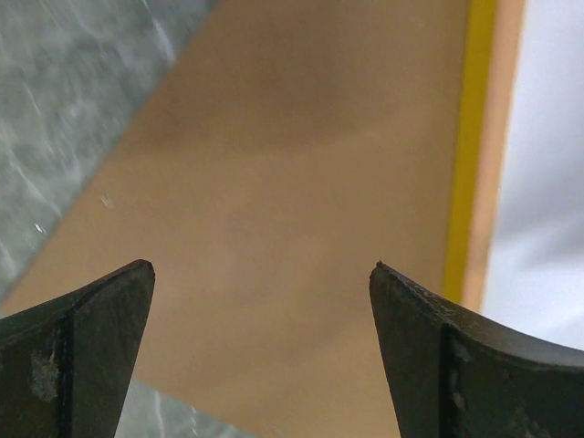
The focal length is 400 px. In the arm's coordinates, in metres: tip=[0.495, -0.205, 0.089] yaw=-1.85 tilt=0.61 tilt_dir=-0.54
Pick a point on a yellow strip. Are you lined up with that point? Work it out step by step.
Yellow strip: at (474, 38)
Spot straight below the gripper: (241, 215)
Offset right in the image ≈ 0.117 m
Offset up in the image ≈ 0.092 m
Image right, in the arm's axes = (cos(yaw), sin(yaw)) = (cos(-1.85), sin(-1.85)) = (-0.276, -0.961)
Image up, in the arm's axes = (-sin(yaw), cos(yaw)) = (0.961, -0.276)
Move = offset right × image right + offset up × image up = 0.117 × (-0.276, -0.961) + 0.092 × (0.961, -0.276) = (0.056, -0.138) m
Target = tip + move = (0.495, -0.205) + (0.056, -0.138) = (0.551, -0.343) m
Length of the move = √(0.056² + (-0.138)²) = 0.149 m
Lined up (within 0.02 m)? 0.149 ≥ 0.02, so no
